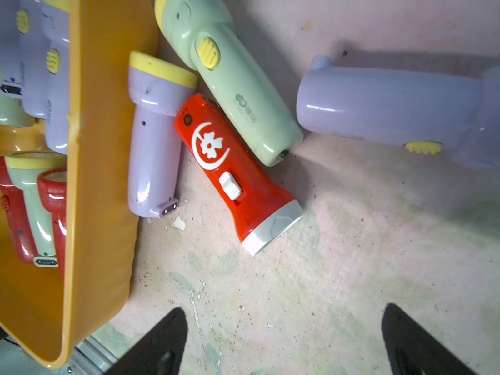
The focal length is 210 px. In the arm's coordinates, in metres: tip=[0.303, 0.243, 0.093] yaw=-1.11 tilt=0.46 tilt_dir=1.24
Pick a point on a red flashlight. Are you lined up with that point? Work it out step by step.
Red flashlight: at (236, 172)
Spot straight below the gripper: (313, 247)
Error right in the image ≈ -0.048 m
Error up in the image ≈ 0.057 m
Image right, in the arm's axes = (cos(yaw), sin(yaw)) = (cos(-1.11), sin(-1.11)) = (0.445, -0.896)
Image up, in the arm's axes = (-sin(yaw), cos(yaw)) = (0.896, 0.445)
Move = error right × image right + error up × image up = -0.048 × (0.445, -0.896) + 0.057 × (0.896, 0.445) = (0.030, 0.068) m
Target = tip + move = (0.303, 0.243) + (0.030, 0.068) = (0.333, 0.311) m
Distance to move = √(0.030² + 0.068²) = 0.074 m
Lined up (within 0.02 m)? 0.074 ≥ 0.02, so no
